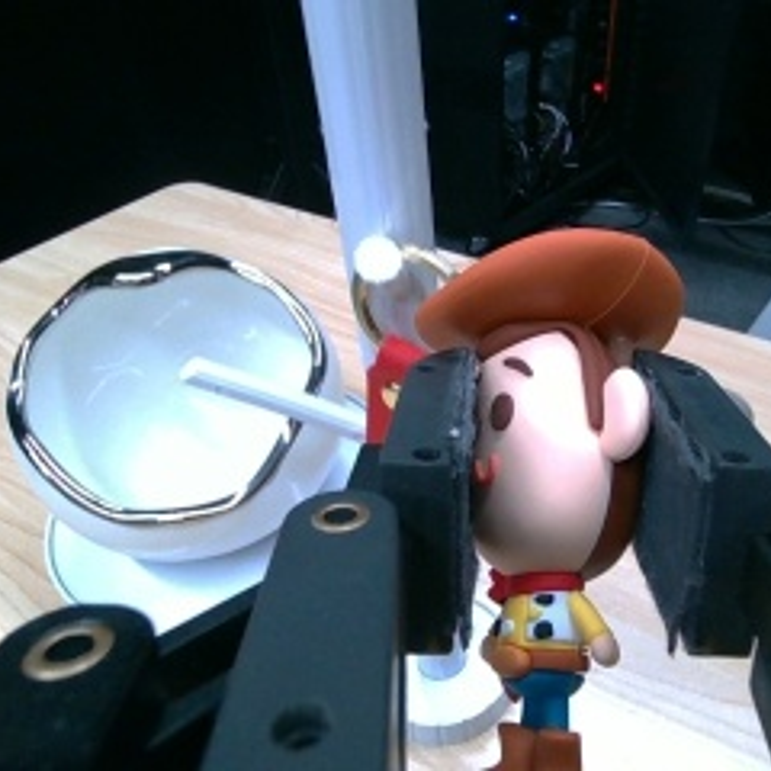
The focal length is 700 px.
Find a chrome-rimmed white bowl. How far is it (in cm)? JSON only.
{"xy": [171, 470], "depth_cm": 32.8}
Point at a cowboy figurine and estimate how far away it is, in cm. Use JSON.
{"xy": [567, 300], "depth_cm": 10.0}
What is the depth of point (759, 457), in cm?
7.7
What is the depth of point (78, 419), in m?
0.305
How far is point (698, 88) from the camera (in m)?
1.554
